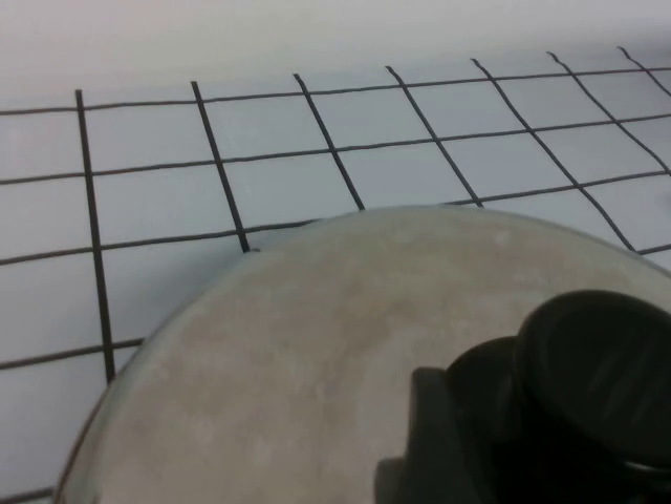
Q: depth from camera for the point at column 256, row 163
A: About 287 mm.
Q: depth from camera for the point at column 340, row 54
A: About 319 mm.
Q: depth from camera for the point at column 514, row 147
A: About 320 mm.
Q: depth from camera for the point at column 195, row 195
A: About 266 mm.
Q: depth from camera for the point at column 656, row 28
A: About 383 mm.
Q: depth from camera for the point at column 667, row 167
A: About 322 mm.
